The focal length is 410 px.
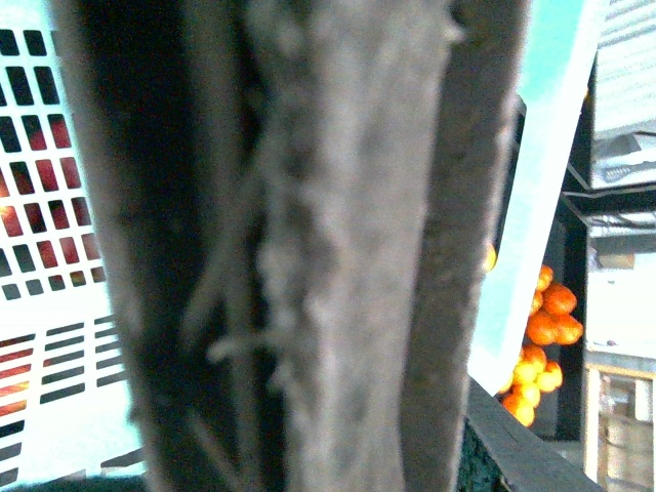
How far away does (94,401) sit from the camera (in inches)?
9.49

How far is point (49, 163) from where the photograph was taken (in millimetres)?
260

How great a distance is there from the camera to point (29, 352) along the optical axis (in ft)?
0.85

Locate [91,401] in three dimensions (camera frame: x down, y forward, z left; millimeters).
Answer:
(89, 240, 140)

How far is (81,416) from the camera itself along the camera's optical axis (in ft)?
0.76

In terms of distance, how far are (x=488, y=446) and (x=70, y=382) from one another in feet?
0.84

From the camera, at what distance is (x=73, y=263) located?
0.929ft

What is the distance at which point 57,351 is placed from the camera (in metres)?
0.26

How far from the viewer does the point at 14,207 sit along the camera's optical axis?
0.26m

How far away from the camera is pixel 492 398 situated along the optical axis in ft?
0.27

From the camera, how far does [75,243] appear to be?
0.925ft

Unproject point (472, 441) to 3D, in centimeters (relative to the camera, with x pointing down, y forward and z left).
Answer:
(3.7, 7.9, -2.8)

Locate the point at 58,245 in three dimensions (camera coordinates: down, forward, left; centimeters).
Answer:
(-0.4, 27.6, 18.3)
